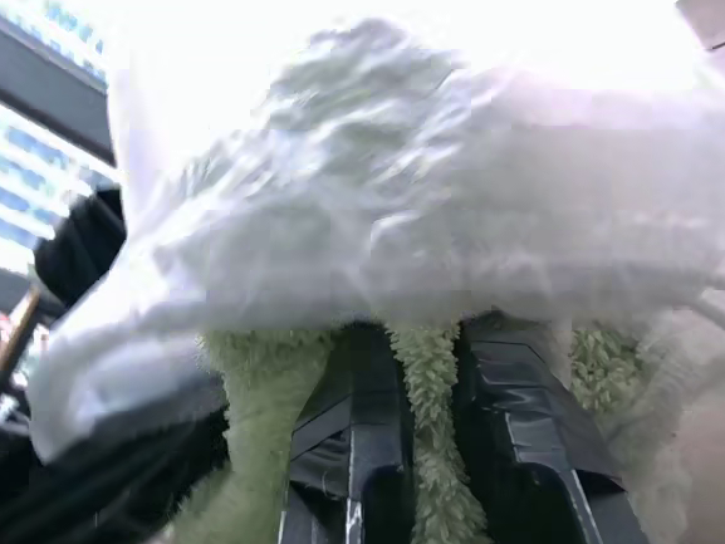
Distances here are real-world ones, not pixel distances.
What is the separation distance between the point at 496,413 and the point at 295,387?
1.35 inches

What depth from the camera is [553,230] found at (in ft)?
0.233

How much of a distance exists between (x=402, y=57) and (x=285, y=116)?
0.83 inches

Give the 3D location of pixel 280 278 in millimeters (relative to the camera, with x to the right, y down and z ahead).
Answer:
(-12, 1, 75)

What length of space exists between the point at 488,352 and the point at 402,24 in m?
0.052

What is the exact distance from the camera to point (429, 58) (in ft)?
0.247

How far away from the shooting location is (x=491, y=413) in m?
0.061

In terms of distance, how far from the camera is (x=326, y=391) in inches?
2.63

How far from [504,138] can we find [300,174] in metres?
0.030

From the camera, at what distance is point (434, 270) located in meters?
0.070

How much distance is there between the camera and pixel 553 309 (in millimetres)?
74

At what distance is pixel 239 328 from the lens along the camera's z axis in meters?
0.080

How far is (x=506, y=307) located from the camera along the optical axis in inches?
2.85

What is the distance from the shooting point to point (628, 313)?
8.0 centimetres

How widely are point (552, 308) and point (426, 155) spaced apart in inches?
1.16

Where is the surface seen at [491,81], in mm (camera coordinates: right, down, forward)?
(19, -28, 73)

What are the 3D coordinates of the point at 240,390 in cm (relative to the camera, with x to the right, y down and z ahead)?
(-2.1, 2.1, 8.6)

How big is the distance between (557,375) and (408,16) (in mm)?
62
